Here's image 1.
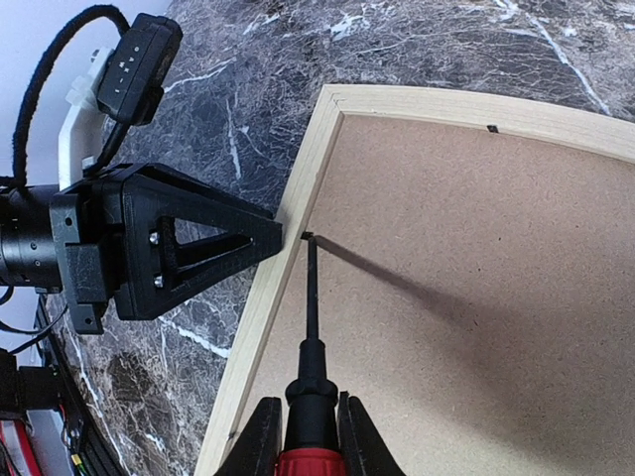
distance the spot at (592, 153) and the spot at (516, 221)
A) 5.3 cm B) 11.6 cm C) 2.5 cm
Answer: A) 5.3 cm
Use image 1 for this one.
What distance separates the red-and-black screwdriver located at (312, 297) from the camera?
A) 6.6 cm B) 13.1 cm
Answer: B) 13.1 cm
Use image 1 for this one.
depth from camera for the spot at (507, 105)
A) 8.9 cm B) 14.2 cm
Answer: B) 14.2 cm
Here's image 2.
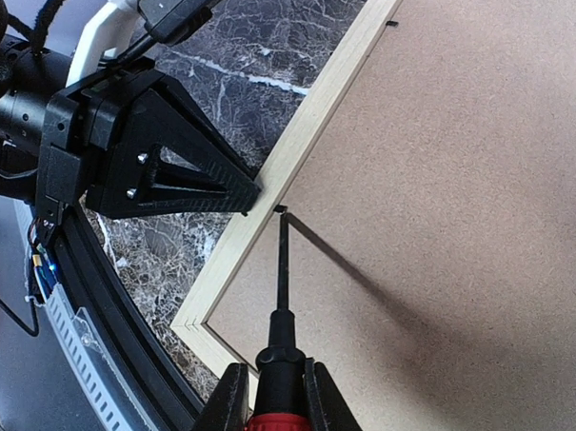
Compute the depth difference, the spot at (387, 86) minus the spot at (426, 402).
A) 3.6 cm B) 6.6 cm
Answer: A) 3.6 cm
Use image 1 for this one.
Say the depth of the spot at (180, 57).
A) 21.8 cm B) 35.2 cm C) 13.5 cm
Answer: B) 35.2 cm
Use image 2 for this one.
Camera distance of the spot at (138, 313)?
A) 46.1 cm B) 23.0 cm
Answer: B) 23.0 cm
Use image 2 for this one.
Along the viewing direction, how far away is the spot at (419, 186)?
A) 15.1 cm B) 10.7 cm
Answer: A) 15.1 cm
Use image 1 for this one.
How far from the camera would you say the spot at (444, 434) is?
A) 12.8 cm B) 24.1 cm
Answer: A) 12.8 cm
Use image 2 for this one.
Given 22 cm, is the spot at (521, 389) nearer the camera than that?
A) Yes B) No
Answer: A) Yes
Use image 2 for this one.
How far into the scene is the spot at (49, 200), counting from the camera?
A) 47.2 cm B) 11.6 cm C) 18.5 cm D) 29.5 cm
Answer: B) 11.6 cm
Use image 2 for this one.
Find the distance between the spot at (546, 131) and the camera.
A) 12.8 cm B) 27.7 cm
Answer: A) 12.8 cm
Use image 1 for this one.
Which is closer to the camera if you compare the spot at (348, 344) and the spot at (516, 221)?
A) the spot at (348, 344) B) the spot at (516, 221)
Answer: B) the spot at (516, 221)
